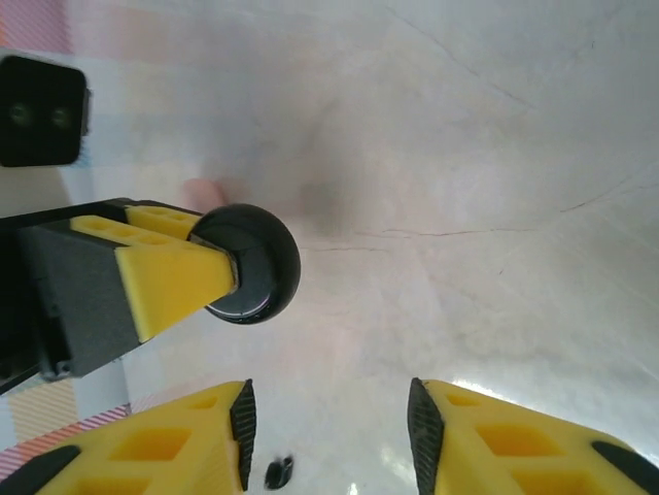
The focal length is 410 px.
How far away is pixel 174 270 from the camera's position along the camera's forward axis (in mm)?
142

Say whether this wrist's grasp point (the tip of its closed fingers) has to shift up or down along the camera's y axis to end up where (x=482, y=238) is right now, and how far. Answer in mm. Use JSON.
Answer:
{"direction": "up", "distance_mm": 38}

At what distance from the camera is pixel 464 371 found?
0.463 feet

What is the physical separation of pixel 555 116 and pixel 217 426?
108mm

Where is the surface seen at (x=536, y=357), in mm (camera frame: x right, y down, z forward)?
(63, 32, 120)

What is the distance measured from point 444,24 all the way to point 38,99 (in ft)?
0.500

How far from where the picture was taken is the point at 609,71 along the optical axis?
0.095m

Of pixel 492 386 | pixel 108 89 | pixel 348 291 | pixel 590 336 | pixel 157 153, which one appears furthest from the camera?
pixel 108 89

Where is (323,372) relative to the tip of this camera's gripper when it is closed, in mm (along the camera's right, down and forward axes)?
(-2, 29, 117)

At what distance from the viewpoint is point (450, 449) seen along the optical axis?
2.52 inches

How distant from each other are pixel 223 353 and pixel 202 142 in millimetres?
159

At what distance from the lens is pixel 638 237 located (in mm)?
96

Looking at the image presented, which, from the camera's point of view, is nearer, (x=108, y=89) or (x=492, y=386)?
(x=492, y=386)

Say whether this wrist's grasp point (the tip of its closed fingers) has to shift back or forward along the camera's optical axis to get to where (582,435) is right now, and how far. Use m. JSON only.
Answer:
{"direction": "back", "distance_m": 0.029}

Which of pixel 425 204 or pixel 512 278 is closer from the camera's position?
pixel 512 278

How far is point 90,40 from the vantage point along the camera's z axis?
48.7 cm

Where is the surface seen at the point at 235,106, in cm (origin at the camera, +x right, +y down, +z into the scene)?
(-5.2, -8.3, 23.7)

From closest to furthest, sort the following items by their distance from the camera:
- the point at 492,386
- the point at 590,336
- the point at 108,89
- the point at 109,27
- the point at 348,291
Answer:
the point at 590,336 → the point at 492,386 → the point at 348,291 → the point at 109,27 → the point at 108,89

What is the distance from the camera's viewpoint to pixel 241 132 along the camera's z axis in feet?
0.775

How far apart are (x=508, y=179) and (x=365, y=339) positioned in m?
0.094

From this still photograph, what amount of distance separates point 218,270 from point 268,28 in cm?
12.7

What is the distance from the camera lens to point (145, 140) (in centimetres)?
38.0

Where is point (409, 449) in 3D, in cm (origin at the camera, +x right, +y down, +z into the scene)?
(3.6, 8.4, 17.0)

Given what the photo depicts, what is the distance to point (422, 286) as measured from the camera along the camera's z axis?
149 millimetres

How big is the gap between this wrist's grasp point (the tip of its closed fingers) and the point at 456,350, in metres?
0.067

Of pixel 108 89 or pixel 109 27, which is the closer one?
pixel 109 27

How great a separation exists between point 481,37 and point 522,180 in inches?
1.71
